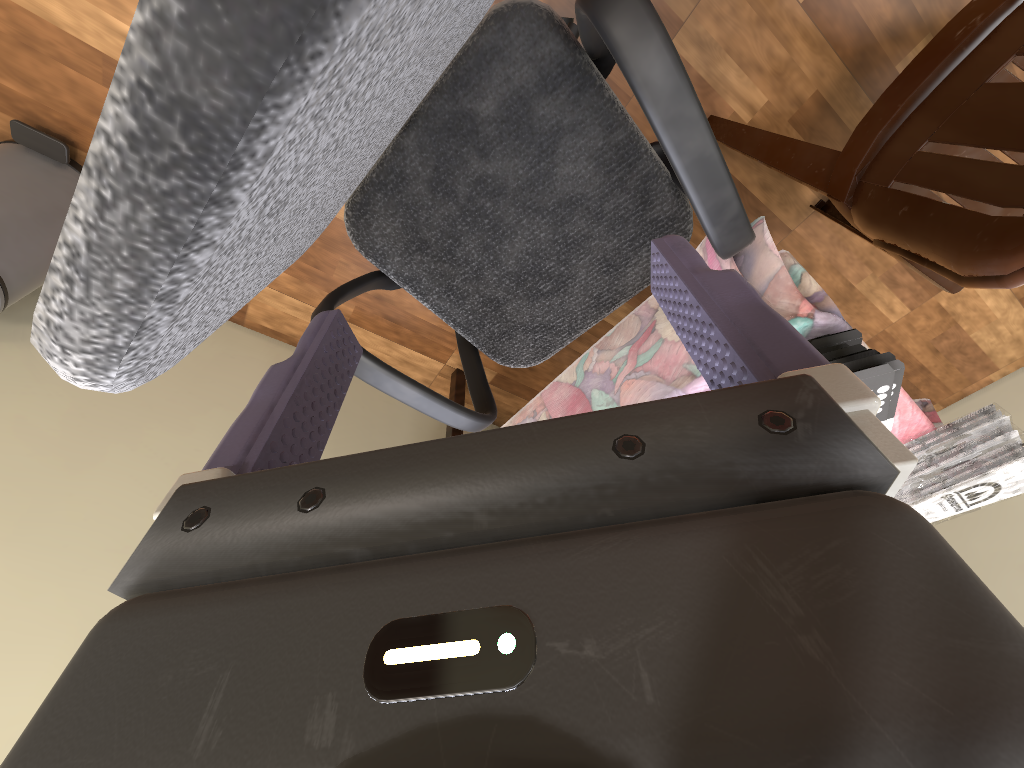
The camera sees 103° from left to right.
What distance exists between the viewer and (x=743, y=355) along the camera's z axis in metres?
0.09

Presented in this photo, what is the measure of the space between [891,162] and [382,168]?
0.71 metres

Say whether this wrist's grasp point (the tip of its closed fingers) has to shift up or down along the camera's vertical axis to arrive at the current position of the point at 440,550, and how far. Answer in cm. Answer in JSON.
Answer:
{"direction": "down", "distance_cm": 5.4}

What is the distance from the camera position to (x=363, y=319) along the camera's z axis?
127.1 cm

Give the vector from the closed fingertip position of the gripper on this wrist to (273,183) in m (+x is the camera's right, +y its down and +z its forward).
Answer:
(-0.108, -0.066, 0.048)

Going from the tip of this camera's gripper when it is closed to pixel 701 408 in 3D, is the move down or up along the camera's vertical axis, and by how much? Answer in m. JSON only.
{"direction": "down", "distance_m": 0.035}

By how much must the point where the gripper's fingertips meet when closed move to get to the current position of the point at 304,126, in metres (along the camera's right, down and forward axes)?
(-0.083, -0.080, 0.028)

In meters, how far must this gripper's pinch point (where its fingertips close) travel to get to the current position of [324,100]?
0.12

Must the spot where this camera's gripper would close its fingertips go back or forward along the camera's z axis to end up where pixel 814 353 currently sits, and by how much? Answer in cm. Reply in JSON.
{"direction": "back", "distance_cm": 6.7}

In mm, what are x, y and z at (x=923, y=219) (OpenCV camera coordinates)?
(494, -197, 493)

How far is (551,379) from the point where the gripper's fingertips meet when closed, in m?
1.34

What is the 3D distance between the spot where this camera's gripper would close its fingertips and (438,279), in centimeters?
55.8

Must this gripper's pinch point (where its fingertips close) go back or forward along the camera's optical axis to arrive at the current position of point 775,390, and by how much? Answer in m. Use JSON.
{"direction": "back", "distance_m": 0.087}

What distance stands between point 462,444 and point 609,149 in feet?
1.99

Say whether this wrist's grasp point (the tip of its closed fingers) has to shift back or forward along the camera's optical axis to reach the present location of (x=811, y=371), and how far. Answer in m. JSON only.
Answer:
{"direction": "back", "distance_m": 0.072}

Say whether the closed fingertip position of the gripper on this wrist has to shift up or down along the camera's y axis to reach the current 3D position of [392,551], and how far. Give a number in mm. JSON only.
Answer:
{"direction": "down", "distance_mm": 54}

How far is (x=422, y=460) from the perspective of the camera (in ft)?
0.22

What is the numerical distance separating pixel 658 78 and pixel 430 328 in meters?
1.04

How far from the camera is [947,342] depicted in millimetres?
1452

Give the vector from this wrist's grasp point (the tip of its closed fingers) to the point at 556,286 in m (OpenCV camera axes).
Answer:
(0.082, -0.134, 0.547)
